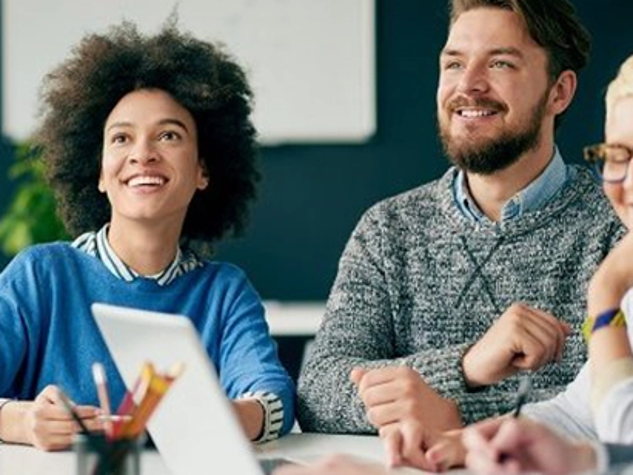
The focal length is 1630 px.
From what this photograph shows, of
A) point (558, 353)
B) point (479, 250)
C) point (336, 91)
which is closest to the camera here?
point (558, 353)

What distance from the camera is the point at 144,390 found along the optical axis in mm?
1852

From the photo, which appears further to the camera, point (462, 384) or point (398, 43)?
point (398, 43)

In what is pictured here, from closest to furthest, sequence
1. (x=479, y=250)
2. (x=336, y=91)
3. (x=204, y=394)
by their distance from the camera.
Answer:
(x=204, y=394)
(x=479, y=250)
(x=336, y=91)

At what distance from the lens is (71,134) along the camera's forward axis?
312 centimetres

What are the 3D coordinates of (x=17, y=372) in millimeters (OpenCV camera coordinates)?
(-526, 237, 2852)

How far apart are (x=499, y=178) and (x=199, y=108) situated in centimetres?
58

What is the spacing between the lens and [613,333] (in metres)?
1.91

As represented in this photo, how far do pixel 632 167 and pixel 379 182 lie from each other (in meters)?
4.04

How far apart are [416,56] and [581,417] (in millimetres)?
3865

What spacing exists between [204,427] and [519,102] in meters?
1.41

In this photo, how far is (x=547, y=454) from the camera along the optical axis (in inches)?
67.6

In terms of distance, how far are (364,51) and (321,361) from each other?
3340 mm

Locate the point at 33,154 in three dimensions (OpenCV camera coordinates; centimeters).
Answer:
(-99, -29, 566)

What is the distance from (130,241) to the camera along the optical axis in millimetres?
2891

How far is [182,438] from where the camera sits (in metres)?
1.97

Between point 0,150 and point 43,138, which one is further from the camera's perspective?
point 0,150

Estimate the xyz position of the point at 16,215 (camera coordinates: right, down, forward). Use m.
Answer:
(-1.03, -0.08, 5.55)

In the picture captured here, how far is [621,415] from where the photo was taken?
1860 millimetres

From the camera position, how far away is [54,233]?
5370 mm

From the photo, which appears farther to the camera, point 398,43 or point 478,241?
point 398,43

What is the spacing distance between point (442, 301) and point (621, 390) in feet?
3.59

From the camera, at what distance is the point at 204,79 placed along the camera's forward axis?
306 centimetres
